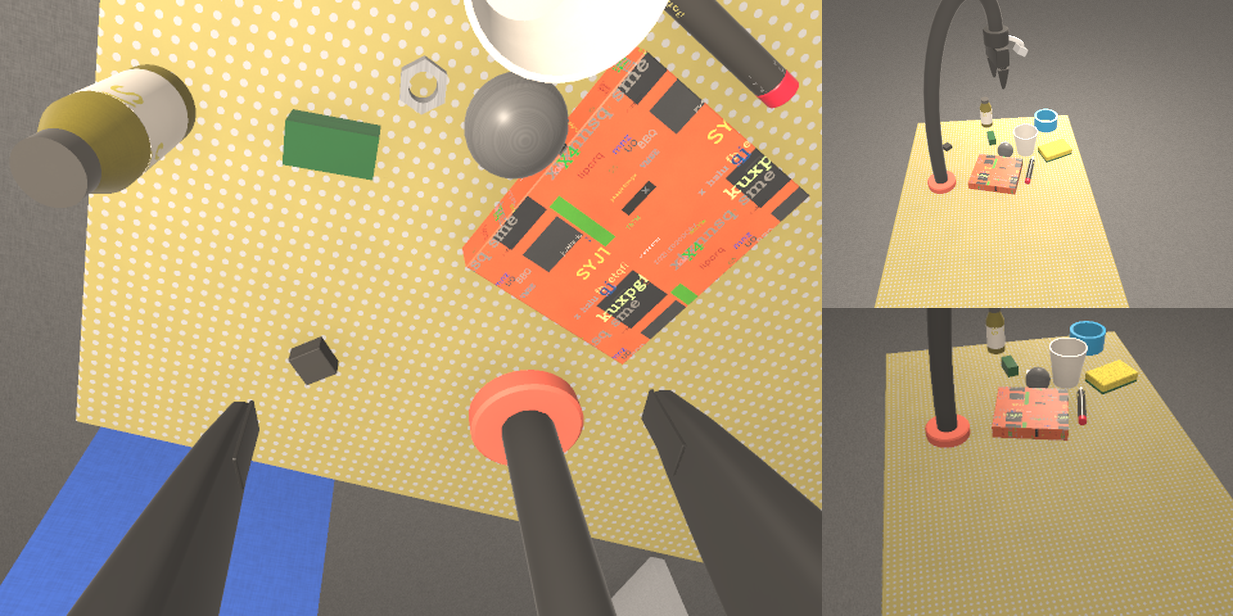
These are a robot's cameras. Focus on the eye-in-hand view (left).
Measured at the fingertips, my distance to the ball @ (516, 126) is 0.22 metres.
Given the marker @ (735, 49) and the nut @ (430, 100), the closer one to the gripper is the nut.
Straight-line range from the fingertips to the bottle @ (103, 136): 0.22 metres.
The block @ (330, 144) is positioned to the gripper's left.
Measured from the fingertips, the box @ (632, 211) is 0.28 metres away.
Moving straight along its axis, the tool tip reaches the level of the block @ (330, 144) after 0.24 metres.
